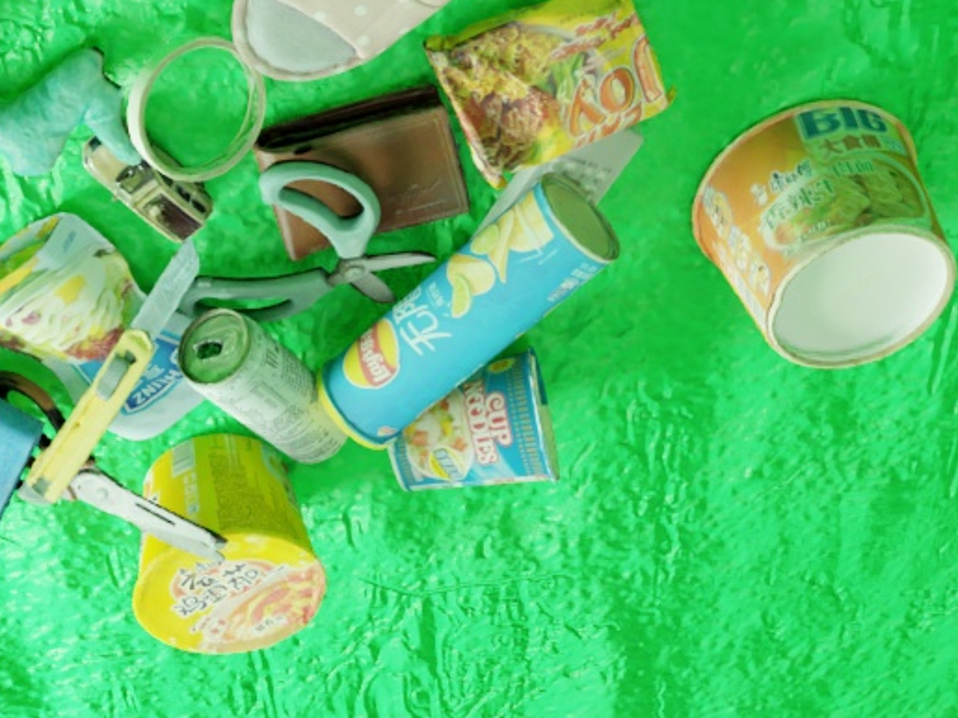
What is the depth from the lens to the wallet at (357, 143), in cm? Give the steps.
Opposite edges: (260, 168), (450, 114)
Actual size across the view ≈ 12.3 cm
Size in pixels = √((450 − 260)² + (168 − 114)²) = 198 px
Focal length ≈ 1710 px
Distance = focal length × actual size / size in pixels = 1710 × 12.3 / 198 = 106.2 cm
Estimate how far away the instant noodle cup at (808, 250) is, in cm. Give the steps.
Opposite edges: (779, 111), (869, 362)
Actual size across the view ≈ 17.1 cm
Size in pixels = √((869 − 779)² + (362 − 111)²) = 267 px
Distance = focal length × actual size / size in pixels = 1710 × 17.1 / 267 = 109.5 cm
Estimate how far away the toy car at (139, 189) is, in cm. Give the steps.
Opposite edges: (81, 155), (211, 214)
Actual size across the view ≈ 8.7 cm
Size in pixels = √((211 − 81)² + (214 − 155)²) = 143 px
Distance = focal length × actual size / size in pixels = 1710 × 8.7 / 143 = 104.0 cm
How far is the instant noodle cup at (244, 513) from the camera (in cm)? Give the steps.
Opposite edges: (228, 433), (228, 654)
Actual size across the view ≈ 15.9 cm
Size in pixels = 654 − 433 = 221 px
Distance = focal length × actual size / size in pixels = 1710 × 15.9 / 221 = 123.0 cm
